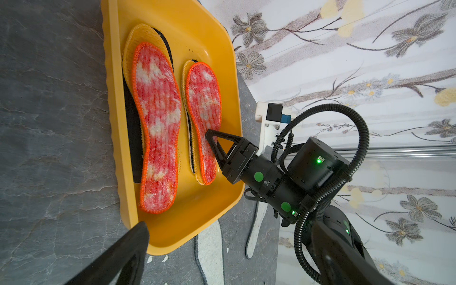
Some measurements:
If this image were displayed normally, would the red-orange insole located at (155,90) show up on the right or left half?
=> left
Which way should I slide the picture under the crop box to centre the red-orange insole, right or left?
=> right
